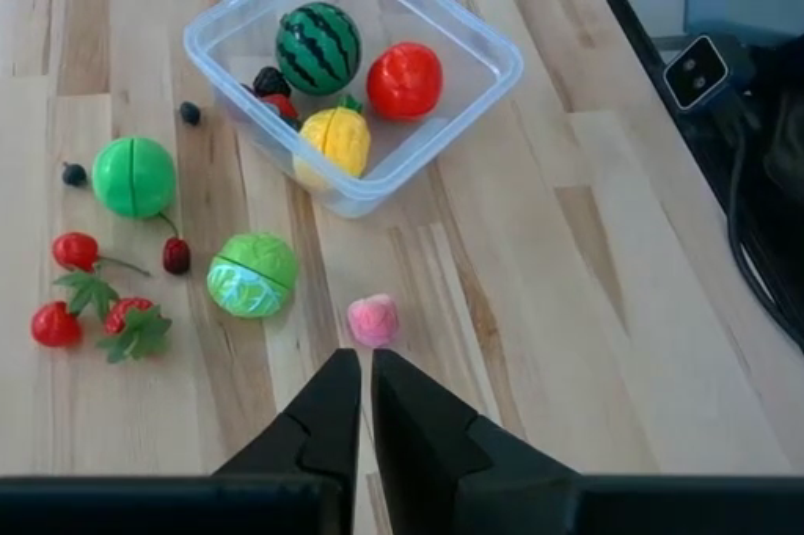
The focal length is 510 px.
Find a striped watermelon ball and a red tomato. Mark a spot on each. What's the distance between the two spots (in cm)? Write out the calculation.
Striped watermelon ball: at (319, 49), depth ≈ 33.9 cm
Red tomato: at (402, 79), depth ≈ 34.8 cm
Gap across the image ≈ 5.9 cm
Depth gap = 34.8 − 33.9 = 0.9 cm
Distance = √(gap across the image² + depth gap²) = √(5.9² + 0.9²) = 6.0 cm
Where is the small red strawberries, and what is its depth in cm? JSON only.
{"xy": [90, 306], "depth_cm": 30.4}
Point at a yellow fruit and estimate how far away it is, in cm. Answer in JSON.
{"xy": [335, 143], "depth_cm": 31.7}
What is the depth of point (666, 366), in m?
0.334
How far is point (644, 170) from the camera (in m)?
0.400
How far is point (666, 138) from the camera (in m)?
0.417
